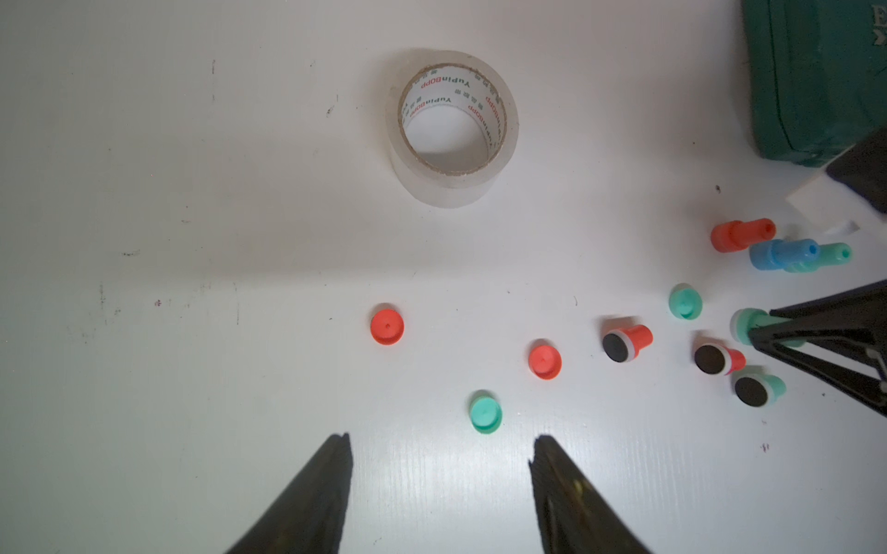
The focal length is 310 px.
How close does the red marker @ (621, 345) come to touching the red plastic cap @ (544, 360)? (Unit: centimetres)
3.7 centimeters.
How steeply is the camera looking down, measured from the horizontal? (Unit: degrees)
82°.
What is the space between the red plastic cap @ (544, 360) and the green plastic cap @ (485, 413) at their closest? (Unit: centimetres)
3.9 centimeters.
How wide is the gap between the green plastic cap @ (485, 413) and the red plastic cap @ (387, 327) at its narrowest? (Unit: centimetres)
7.7 centimeters.
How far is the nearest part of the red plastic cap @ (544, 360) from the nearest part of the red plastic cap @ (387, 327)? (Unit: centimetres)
10.8 centimeters.
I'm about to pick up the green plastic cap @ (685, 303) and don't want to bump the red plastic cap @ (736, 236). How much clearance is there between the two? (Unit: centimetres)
4.4 centimeters.
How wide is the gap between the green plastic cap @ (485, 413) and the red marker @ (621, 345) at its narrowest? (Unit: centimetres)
9.9 centimeters.
